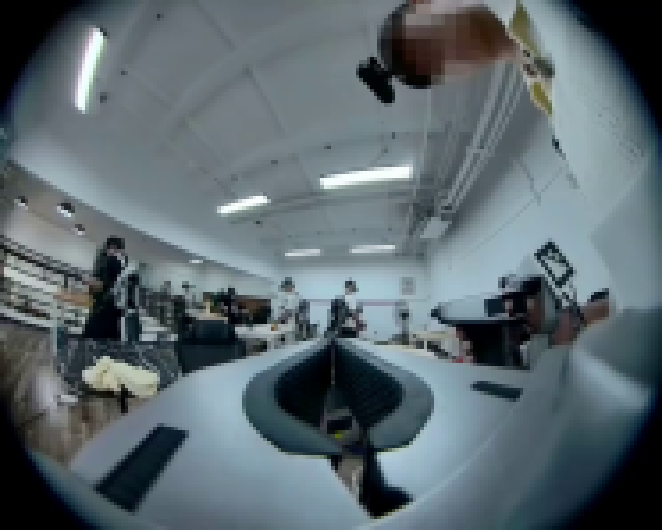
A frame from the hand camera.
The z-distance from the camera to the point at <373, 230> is 5.04 m.
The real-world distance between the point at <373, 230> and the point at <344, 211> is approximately 1.34 m.
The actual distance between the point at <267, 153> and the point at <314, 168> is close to 1.04 m.
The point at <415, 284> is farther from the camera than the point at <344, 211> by 1.44 m.
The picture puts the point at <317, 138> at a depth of 2.42 m.
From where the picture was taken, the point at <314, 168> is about 3.07 m away.
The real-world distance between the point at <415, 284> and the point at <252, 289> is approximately 6.93 m.
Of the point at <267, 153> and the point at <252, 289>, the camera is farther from the point at <252, 289>.
